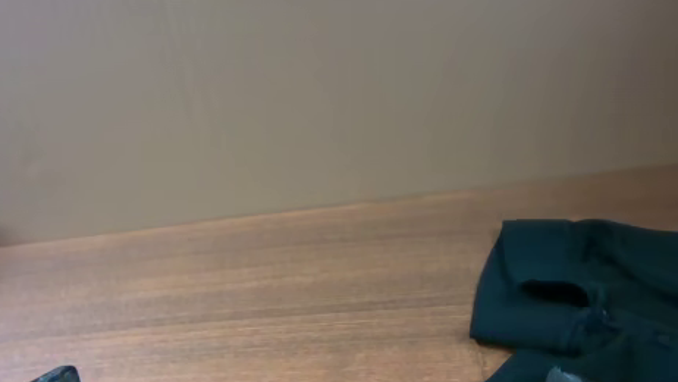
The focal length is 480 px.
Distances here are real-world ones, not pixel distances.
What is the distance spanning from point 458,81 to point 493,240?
0.193 m

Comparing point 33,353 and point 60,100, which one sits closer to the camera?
point 33,353

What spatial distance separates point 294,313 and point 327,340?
0.169 feet

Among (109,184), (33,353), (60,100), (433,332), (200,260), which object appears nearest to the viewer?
(433,332)

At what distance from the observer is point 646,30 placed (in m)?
0.536

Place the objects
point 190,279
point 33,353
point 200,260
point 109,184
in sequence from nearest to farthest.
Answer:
1. point 33,353
2. point 190,279
3. point 200,260
4. point 109,184

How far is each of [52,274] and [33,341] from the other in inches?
5.78

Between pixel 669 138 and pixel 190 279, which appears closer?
pixel 190 279

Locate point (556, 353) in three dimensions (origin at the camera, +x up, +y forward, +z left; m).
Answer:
(-0.116, 0.336, -0.155)

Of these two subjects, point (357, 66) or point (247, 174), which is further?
point (247, 174)

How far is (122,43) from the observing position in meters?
0.555

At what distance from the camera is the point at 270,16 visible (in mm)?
540

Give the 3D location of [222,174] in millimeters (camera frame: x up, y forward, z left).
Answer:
(22, 623, 153)

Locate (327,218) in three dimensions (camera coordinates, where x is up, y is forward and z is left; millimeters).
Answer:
(-35, 599, 14)

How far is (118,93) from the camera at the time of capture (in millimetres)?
580

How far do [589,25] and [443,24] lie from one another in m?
0.158

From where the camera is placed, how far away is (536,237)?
0.451 metres

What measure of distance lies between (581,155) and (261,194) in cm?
40.8

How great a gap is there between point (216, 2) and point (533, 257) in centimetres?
42.3

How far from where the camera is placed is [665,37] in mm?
539

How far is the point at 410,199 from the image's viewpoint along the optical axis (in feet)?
2.012

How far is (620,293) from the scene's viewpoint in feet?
1.241

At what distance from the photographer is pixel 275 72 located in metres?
0.566
